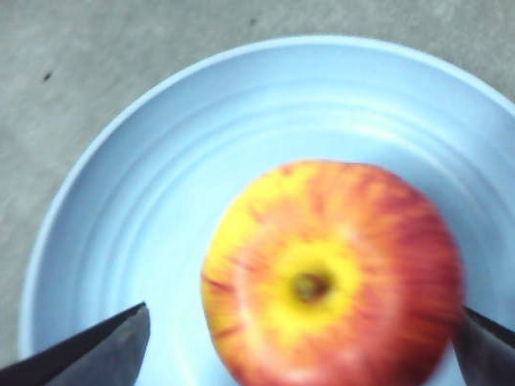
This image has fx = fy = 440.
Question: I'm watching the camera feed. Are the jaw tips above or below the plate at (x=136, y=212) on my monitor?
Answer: below

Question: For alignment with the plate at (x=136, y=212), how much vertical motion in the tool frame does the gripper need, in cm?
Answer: up: 1.2

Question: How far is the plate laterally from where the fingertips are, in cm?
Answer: left: 7.3

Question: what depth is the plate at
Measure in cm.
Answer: 18.9

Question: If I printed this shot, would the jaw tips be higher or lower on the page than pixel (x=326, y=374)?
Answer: higher

